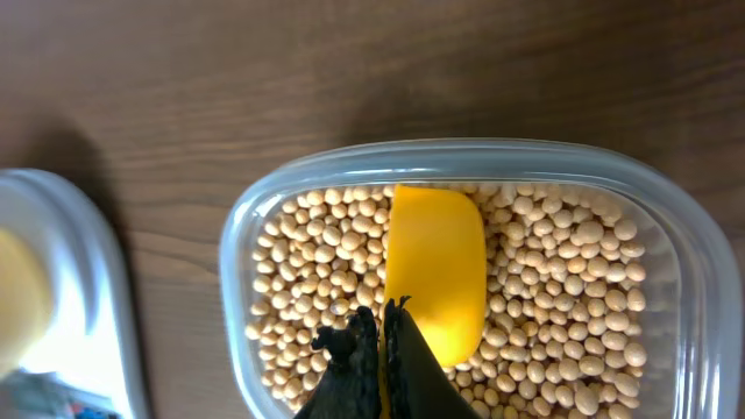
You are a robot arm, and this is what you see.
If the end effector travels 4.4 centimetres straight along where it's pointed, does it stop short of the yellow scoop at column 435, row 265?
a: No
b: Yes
a
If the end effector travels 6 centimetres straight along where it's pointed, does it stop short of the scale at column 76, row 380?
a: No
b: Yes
b
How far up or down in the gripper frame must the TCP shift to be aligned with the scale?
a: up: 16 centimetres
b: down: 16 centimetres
b
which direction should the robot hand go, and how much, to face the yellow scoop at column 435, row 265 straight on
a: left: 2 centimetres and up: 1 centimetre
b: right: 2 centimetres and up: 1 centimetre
b
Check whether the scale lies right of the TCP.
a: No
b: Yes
a
